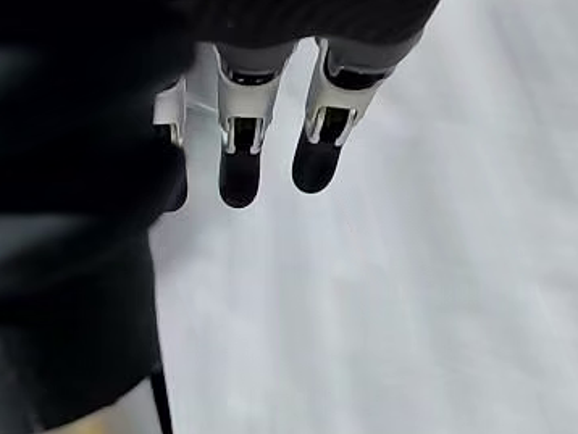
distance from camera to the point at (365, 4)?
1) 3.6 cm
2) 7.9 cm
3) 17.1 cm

2

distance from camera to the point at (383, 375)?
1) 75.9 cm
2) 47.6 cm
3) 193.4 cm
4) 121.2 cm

1

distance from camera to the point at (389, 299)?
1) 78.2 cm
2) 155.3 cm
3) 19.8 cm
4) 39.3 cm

1

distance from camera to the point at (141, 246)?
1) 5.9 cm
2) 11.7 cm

1

